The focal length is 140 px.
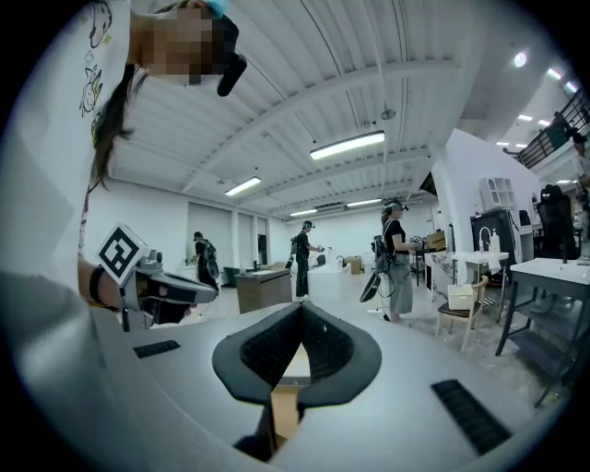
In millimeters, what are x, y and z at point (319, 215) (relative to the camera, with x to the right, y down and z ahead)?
(634, -759, 5052)

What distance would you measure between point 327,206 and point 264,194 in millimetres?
2283

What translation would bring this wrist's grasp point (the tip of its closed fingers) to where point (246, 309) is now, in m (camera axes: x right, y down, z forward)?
(-0.763, 0.965, 1.617)

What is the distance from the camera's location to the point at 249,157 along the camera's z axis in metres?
2.404

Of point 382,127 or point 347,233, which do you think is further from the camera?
point 347,233

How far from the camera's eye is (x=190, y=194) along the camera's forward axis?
121.65 inches

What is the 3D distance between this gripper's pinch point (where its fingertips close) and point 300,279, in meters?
2.942

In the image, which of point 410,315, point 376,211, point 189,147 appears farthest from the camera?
point 376,211

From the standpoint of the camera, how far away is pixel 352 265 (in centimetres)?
499.5

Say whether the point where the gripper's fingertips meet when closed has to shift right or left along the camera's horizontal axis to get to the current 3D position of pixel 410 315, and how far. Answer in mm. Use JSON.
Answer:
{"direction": "right", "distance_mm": 1538}

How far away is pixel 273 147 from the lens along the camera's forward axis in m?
2.232

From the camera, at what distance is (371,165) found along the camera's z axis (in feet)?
8.410

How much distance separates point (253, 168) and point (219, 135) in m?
1.098

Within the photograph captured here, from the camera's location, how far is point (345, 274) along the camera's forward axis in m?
3.081

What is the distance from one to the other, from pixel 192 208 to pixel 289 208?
3.165 metres

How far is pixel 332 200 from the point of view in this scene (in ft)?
15.261

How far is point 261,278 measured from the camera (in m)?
1.687

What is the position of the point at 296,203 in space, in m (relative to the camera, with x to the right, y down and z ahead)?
(-0.216, -1.224, 5.128)

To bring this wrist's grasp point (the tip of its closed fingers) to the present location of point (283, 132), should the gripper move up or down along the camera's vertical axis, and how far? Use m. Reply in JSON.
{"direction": "up", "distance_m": 1.680}

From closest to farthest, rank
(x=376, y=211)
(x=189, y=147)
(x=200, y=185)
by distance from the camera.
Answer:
(x=189, y=147) < (x=200, y=185) < (x=376, y=211)

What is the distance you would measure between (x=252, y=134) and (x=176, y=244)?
3146 mm

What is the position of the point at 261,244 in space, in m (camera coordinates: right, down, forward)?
(-1.468, 0.320, 4.886)

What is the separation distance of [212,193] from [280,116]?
3.336 metres

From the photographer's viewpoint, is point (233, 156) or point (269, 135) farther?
point (233, 156)

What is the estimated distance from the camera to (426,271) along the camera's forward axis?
2023 mm

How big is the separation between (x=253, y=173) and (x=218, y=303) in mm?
2989

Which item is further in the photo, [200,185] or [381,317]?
[200,185]
